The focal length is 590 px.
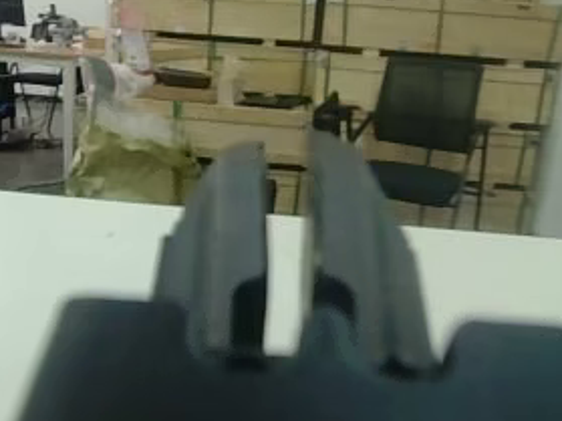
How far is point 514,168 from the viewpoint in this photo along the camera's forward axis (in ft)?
8.393

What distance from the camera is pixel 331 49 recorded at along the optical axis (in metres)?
2.593

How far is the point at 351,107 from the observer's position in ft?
8.452

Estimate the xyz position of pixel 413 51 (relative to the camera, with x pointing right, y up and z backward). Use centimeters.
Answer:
(57.0, 68.3, -253.1)

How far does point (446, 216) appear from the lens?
234.7cm

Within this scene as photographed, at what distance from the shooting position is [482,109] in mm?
2533

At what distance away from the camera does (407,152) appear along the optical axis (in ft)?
8.215

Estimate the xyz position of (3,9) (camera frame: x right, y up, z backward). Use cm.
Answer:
(-149.6, 108.6, -318.9)

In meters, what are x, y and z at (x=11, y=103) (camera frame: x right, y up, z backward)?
(-1.560, 0.618, -3.435)

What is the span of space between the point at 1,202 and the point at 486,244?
1.659 feet

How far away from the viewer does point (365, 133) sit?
2.530 m

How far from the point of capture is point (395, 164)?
8.066 feet

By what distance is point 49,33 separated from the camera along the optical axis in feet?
10.509
